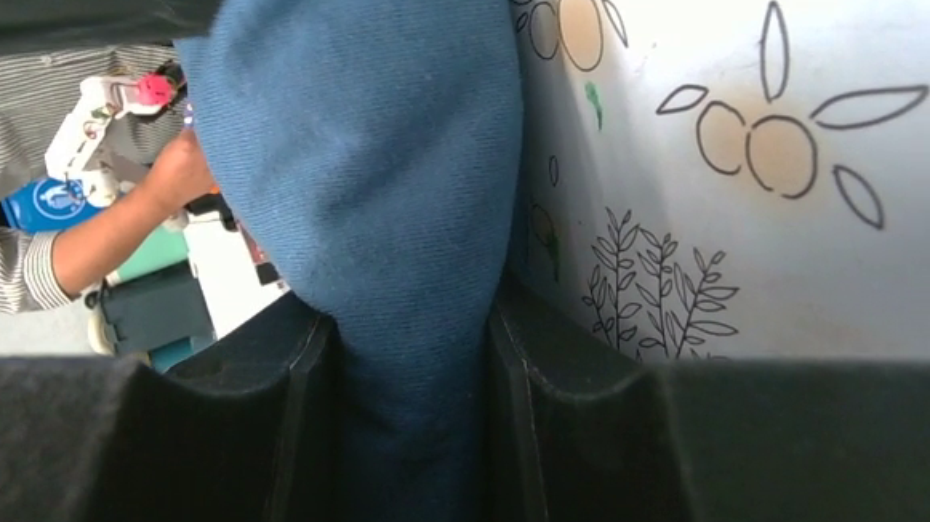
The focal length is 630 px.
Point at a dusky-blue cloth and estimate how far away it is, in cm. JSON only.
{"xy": [354, 72], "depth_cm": 8.8}
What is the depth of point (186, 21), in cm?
9.8
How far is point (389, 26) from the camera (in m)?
0.09
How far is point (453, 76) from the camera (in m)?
0.09
